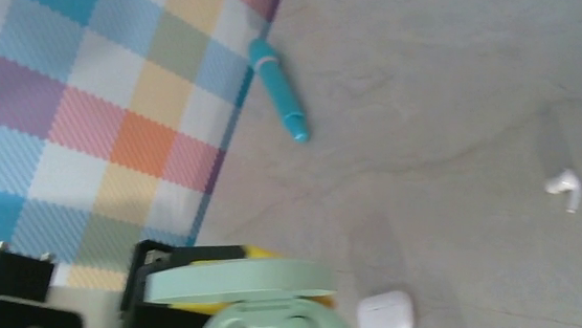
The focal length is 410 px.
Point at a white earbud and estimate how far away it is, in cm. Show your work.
Position in the image: (566, 182)
Edges: (555, 177), (580, 200)
Apparent size = sqrt((580 - 555)**2 + (200 - 177)**2) = 34 px
True size ~ 2.5 cm
Depth = focal length * true size / apparent size = 410 * 2.5 / 34 = 30.1 cm
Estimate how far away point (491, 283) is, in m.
0.342
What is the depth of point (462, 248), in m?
0.368
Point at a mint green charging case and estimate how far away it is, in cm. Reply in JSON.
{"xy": [268, 321], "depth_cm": 13.7}
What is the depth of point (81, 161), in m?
0.627
